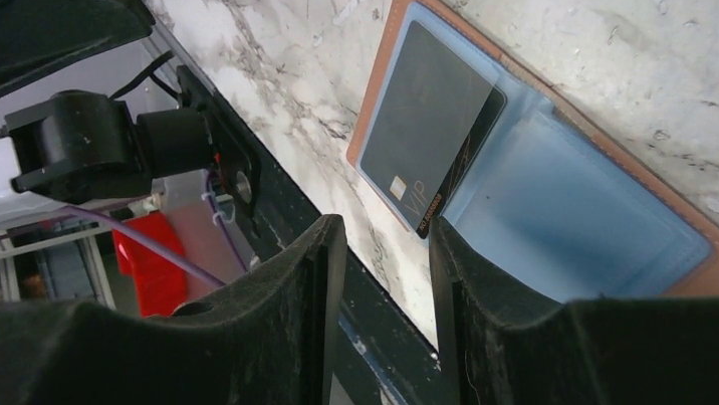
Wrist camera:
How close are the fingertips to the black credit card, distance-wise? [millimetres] 56 mm.
